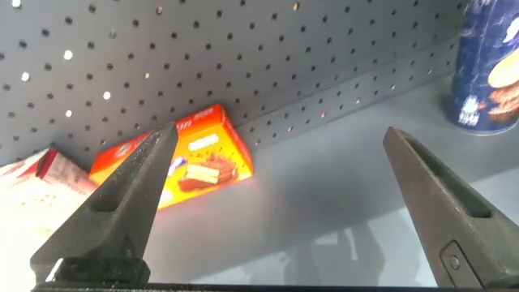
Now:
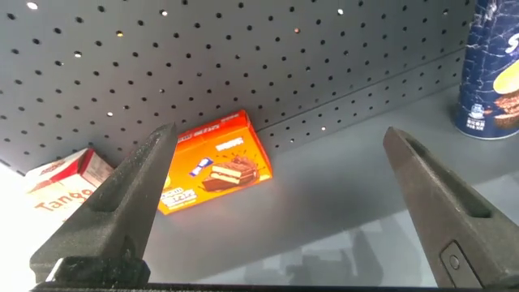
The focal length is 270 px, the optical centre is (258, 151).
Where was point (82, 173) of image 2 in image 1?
[43, 176]
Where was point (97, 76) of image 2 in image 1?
[51, 70]
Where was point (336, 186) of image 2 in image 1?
[319, 186]
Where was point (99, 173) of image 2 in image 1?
[63, 175]
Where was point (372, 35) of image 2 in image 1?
[359, 21]
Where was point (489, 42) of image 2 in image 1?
[485, 31]
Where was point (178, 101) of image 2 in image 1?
[146, 97]
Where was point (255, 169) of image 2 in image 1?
[234, 167]
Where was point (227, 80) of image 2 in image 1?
[199, 73]
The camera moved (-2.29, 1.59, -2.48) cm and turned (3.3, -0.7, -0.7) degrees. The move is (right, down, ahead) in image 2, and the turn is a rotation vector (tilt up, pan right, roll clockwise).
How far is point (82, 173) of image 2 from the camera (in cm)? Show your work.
In image 1: (43, 176)
Lens distortion: small
With the camera's turn undone = (43, 176) rotated by (-3.3, 0.7, 0.7) degrees = (47, 189)
Parallax in x = 47 − 82 = -35 px
Pixels from centre = 47 − 258 = -211 px
Depth = (focal length × move right − pixels from centre × move ahead) ÷ parallax = (270 × (-2.29) − (-211) × (-2.48)) ÷ (-35) = (-618.3 − 523.28) ÷ (-35) = -1141.58 ÷ (-35) = 32.6 cm
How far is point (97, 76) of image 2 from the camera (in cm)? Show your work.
In image 1: (51, 70)
Lens distortion: small
With the camera's turn undone = (51, 70) rotated by (-3.3, 0.7, 0.7) degrees = (60, 85)
Parallax in x = 60 − 97 = -37 px
Pixels from centre = 60 − 258 = -198 px
Depth = (focal length × move right − pixels from centre × move ahead) ÷ parallax = (270 × (-2.29) − (-198) × (-2.48)) ÷ (-37) = (-618.3 − 491.04) ÷ (-37) = -1109.34 ÷ (-37) = 30.0 cm
